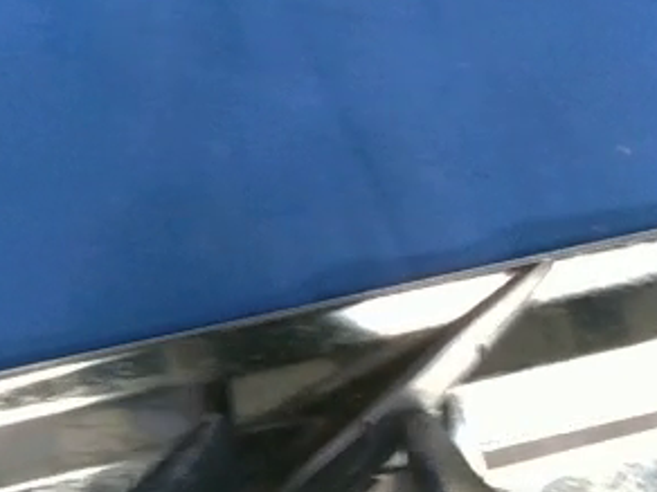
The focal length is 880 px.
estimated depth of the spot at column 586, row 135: 5.8 in
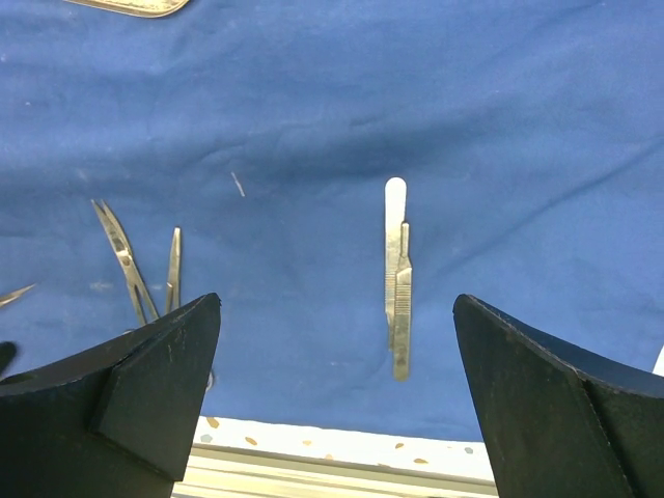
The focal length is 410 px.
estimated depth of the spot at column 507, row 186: 8.7 in
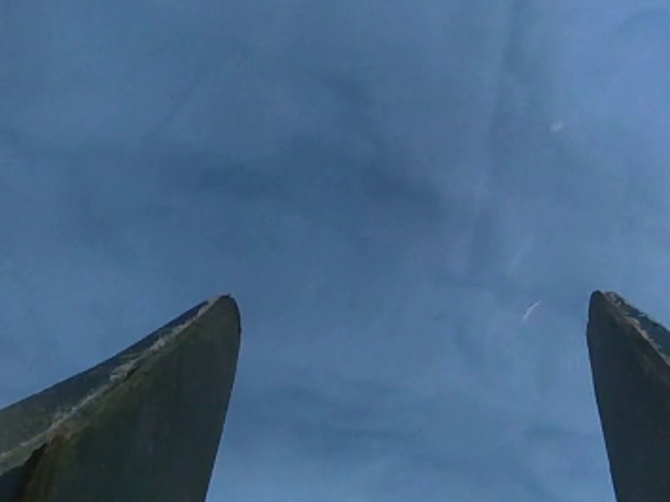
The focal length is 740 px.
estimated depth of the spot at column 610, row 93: 7.0 in
